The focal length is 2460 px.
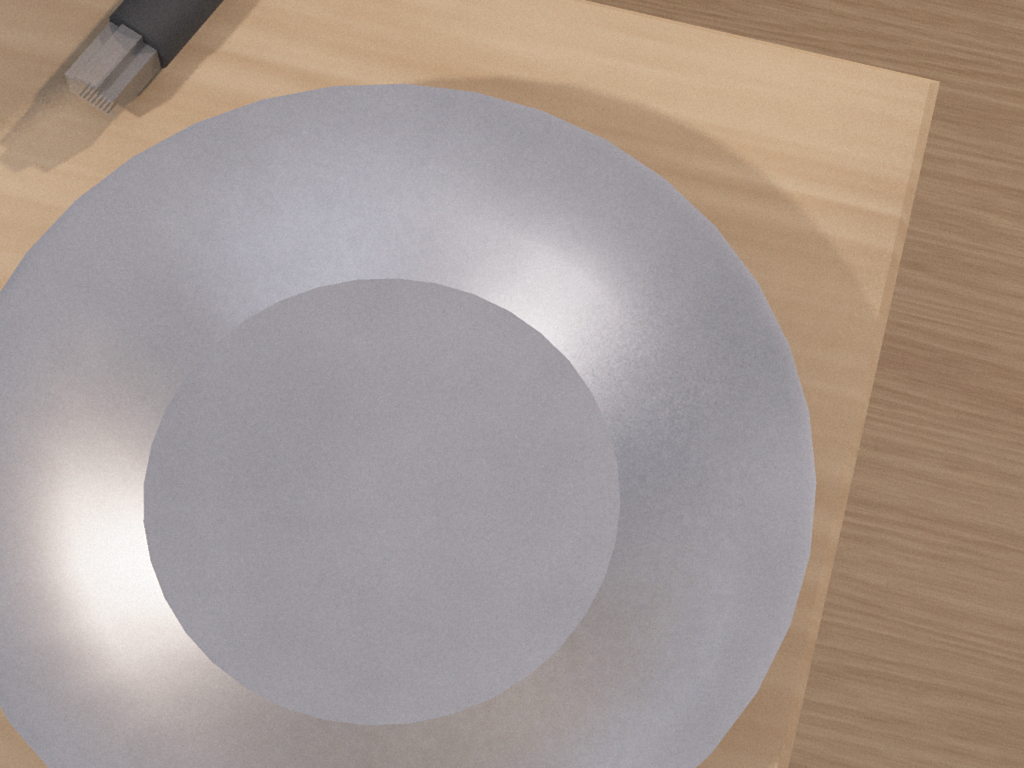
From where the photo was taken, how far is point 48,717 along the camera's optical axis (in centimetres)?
42.4

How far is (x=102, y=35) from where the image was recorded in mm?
486

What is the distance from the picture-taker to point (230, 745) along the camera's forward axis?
43.0cm

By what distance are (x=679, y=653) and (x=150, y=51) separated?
160mm

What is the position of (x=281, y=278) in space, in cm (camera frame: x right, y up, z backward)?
(-4.4, 2.0, -47.1)

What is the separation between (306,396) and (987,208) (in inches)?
37.32

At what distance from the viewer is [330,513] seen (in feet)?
1.489

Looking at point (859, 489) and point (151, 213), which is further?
point (859, 489)

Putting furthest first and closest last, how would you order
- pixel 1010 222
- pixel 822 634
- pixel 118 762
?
pixel 1010 222
pixel 822 634
pixel 118 762

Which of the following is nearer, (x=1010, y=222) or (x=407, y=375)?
(x=407, y=375)

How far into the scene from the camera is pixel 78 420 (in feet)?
1.488

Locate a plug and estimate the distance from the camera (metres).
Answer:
(134, 50), 0.484 metres

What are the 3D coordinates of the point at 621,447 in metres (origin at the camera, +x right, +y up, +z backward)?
(0.020, -0.012, -0.459)

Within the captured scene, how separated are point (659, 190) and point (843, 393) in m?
0.052

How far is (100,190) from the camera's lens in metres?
0.463

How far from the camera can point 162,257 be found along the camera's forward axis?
46.5 centimetres

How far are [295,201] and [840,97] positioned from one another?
0.112 meters

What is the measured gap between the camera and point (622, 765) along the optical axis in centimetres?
42.4
